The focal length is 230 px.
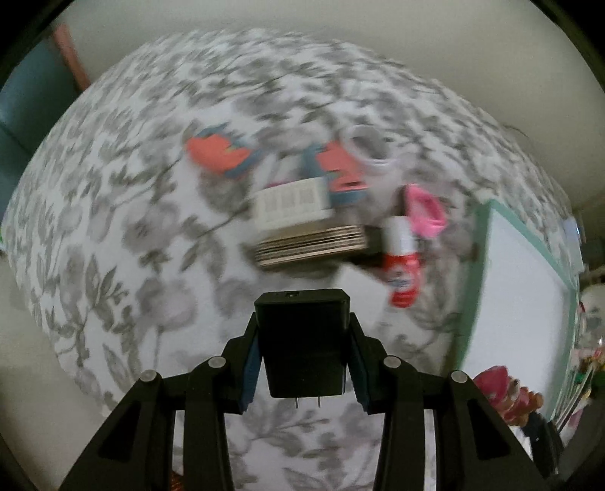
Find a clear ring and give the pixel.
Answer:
(371, 149)

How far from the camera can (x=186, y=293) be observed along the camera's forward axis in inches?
6.97

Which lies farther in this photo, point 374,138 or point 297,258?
point 374,138

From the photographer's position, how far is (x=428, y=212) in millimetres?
210

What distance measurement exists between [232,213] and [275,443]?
205mm

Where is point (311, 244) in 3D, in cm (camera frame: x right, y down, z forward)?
(0.7, -1.1, 17.2)

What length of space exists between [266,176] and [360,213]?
95mm

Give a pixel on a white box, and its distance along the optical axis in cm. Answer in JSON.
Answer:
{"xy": [291, 204], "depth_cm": 15.5}

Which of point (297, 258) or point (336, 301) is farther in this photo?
point (297, 258)

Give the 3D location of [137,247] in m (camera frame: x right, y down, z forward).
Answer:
(-0.158, -0.012, 0.183)

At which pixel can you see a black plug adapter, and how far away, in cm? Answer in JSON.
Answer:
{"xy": [303, 340], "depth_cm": 9.9}

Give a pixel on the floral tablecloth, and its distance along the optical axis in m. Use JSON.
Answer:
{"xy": [114, 227], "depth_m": 0.186}

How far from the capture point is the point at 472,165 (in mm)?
233

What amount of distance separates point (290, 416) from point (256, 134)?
272 mm

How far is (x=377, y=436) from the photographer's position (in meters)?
0.154

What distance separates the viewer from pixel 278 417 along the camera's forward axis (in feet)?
0.514

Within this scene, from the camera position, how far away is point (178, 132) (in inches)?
8.60

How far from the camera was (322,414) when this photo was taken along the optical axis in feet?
0.522

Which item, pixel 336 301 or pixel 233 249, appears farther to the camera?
pixel 233 249

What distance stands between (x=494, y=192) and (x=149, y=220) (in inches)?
16.45

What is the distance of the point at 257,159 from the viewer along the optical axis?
212 mm
